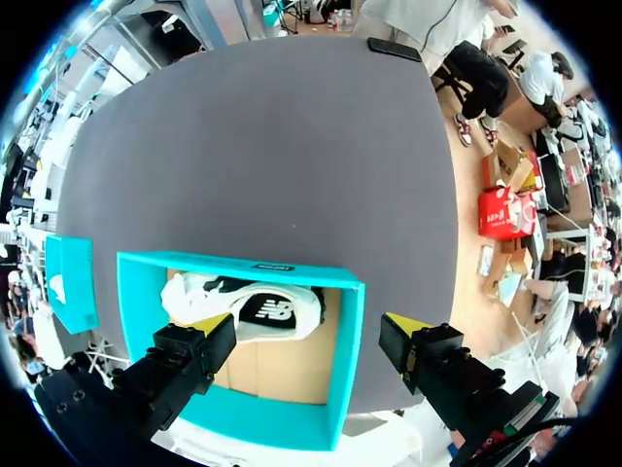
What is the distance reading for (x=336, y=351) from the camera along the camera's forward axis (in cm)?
31.5

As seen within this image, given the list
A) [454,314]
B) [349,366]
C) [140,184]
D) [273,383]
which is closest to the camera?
[349,366]

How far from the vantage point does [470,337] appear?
100.6 cm

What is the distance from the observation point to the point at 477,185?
3.460 ft

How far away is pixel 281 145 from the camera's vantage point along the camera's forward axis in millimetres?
362

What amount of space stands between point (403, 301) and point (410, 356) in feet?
0.991

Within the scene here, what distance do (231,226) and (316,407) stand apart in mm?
399

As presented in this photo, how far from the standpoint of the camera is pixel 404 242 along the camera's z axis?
0.342 m

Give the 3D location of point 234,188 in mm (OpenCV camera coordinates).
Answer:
(-140, -94, 361)

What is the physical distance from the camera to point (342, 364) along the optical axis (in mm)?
246

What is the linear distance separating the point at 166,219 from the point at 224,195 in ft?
0.505

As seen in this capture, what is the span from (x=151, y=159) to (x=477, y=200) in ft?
5.588

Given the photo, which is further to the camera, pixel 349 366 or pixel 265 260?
pixel 265 260

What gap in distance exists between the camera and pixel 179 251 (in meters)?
0.361

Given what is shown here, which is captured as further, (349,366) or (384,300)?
(384,300)

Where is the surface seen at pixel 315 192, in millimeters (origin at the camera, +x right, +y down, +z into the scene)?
(11, -80, 354)

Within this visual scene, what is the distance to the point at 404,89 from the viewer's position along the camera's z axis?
0.358 m

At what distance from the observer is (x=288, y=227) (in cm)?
35.3

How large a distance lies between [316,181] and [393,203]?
0.144 meters

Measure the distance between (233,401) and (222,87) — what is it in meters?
0.716

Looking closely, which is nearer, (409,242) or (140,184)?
(409,242)

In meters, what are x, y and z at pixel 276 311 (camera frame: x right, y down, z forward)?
(-0.049, 0.110, 0.293)

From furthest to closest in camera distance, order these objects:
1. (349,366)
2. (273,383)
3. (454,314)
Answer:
(454,314), (273,383), (349,366)
